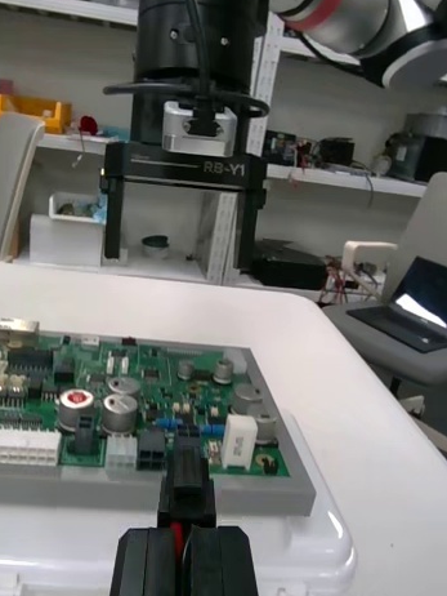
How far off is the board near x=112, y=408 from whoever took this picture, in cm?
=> Depth: 25.6 cm.
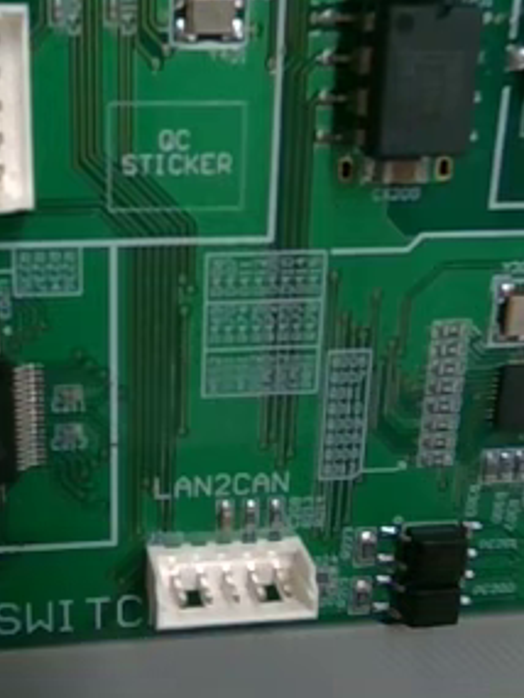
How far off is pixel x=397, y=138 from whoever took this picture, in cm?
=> Depth: 6.5 cm.
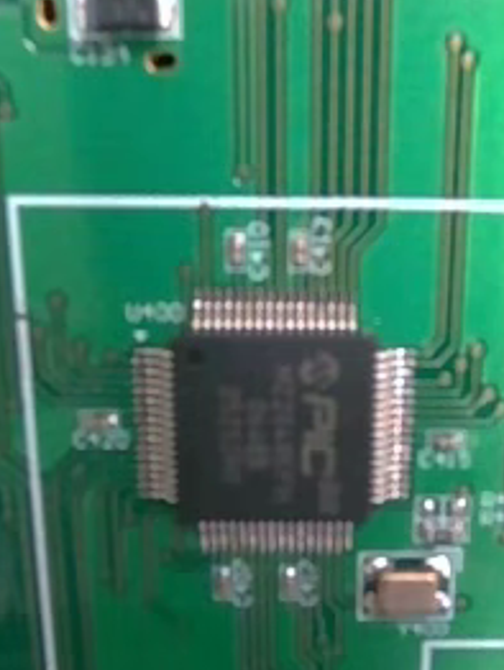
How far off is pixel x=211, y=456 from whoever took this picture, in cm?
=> Depth: 5.1 cm.
